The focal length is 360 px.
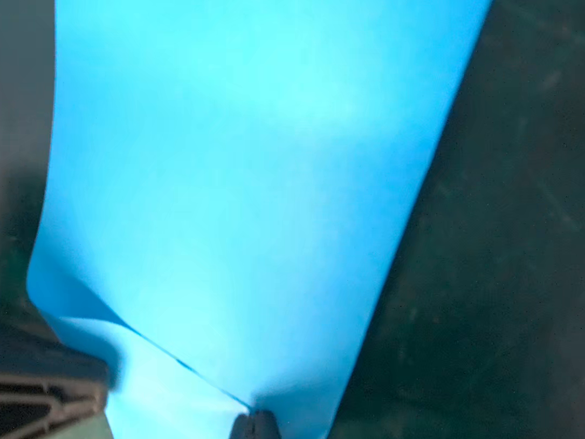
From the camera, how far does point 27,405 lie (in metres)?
0.09

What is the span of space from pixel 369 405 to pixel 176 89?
0.08m

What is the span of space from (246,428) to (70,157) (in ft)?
0.27

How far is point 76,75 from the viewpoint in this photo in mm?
91

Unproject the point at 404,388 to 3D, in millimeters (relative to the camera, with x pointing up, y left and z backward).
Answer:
(-35, -24, -83)

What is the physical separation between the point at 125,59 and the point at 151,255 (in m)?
0.05

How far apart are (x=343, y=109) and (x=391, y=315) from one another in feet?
0.14

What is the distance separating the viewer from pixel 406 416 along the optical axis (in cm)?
8.4

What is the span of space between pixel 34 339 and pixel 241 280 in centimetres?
6.1

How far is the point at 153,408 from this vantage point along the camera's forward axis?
10.4 centimetres

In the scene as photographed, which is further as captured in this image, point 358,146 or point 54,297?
point 54,297

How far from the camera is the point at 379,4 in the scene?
0.07 m

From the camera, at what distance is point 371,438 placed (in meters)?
0.09

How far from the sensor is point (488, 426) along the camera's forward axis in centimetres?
7.9

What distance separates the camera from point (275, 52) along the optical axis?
7.6 cm

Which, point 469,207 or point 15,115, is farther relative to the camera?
point 15,115

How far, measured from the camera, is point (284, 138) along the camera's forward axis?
7.9 centimetres

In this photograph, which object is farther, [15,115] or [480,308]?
[15,115]

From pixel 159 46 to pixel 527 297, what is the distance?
0.298ft

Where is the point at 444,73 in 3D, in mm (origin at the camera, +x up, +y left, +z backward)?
(24, -27, -70)

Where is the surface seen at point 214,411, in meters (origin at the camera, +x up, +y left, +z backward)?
(-0.050, 0.022, -0.098)
